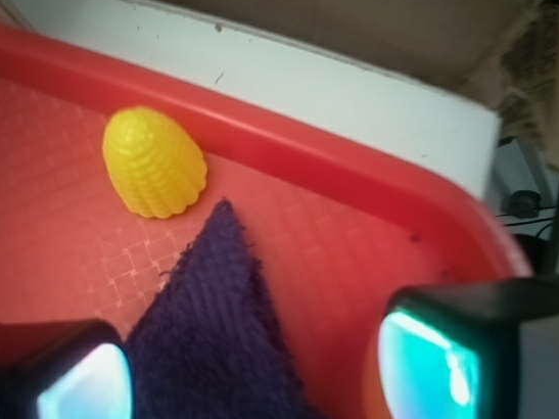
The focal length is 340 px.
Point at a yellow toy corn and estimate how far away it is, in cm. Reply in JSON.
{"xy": [153, 164], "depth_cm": 9.4}
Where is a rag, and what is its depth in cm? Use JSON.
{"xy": [216, 358], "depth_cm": 10.0}
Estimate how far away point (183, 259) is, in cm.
10.8
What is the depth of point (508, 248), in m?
0.10
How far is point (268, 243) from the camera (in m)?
0.12
